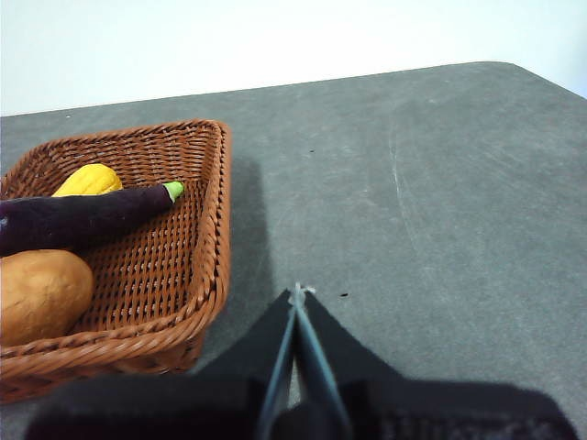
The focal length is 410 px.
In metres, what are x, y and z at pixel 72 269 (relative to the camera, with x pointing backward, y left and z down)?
(-0.255, 0.140, 0.031)

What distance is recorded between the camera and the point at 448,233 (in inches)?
13.37

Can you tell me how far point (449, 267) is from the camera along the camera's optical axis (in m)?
0.307

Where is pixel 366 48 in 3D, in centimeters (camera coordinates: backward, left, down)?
(-68.0, -10.7, -28.0)

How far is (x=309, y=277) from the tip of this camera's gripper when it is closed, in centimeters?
17.7

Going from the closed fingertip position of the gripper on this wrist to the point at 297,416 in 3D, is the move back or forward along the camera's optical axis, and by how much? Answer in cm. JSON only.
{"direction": "back", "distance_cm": 5.5}

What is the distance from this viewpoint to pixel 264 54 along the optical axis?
67.0 cm

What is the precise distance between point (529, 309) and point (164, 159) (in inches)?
13.53

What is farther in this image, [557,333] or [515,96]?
[515,96]

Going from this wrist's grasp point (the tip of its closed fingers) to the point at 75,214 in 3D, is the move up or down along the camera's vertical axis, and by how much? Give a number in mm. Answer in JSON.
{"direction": "up", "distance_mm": 29}

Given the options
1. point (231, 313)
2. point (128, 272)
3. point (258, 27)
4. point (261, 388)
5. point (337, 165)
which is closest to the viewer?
point (261, 388)

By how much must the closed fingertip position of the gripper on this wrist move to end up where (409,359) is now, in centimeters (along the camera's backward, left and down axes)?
(-11.2, -6.4, 5.8)

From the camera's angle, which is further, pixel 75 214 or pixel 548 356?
pixel 75 214

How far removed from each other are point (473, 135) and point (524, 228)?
7.18 inches

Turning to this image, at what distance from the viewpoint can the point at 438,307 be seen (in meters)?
0.277

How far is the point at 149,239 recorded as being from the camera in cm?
34.6

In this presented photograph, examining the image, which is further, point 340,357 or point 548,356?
point 548,356

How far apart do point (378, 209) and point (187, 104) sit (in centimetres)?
41.4

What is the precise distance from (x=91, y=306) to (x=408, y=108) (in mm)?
459

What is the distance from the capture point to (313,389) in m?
0.096

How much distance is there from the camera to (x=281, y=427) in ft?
0.252

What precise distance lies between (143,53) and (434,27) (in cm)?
46.5

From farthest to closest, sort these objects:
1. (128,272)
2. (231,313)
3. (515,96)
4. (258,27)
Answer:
(258,27), (515,96), (128,272), (231,313)

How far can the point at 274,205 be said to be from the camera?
395 millimetres

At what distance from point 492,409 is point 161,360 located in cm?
20.7

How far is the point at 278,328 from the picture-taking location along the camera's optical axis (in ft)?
0.324

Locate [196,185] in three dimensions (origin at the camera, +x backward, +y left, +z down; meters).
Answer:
(-0.414, 0.104, -0.033)
